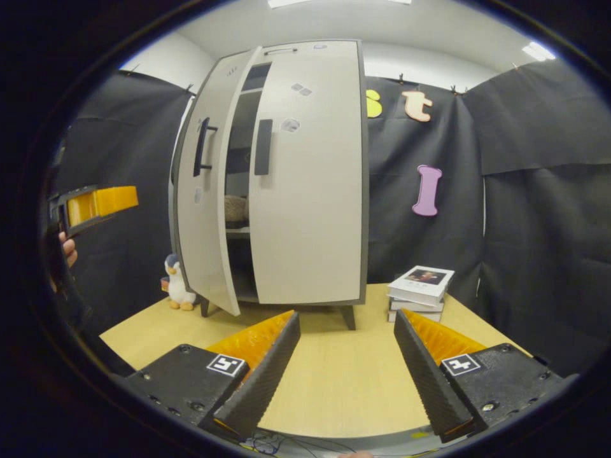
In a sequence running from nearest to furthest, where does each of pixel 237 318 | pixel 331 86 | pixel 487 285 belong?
pixel 331 86 < pixel 237 318 < pixel 487 285

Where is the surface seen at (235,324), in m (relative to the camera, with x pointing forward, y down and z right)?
(0.534, 0.319, -0.226)

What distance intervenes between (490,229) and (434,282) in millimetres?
637

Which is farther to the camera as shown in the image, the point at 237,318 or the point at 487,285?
the point at 487,285

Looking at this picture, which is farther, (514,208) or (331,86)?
(514,208)

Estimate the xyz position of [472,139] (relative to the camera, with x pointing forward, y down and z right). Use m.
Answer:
(0.786, -0.627, 0.944)

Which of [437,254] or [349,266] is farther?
[437,254]

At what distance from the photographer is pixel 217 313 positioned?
1.927 ft

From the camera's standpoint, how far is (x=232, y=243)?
79.4cm

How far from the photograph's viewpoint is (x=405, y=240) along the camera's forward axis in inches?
37.32

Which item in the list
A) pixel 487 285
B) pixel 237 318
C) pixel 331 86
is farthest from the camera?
pixel 487 285

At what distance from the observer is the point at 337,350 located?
400mm

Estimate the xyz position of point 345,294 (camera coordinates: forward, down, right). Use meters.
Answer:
(0.472, 0.184, 0.093)

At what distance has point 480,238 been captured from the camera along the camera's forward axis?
826 mm

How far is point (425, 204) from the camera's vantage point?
2.982 feet

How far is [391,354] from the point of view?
35.1cm

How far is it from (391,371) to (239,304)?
55.1cm

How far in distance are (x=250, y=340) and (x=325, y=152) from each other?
1.419 feet

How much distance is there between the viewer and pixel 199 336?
1.464ft

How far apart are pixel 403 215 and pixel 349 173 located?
2.096ft

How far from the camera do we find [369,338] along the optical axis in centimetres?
43.1

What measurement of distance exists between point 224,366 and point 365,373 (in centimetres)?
38.5

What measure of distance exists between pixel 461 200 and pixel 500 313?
0.759m
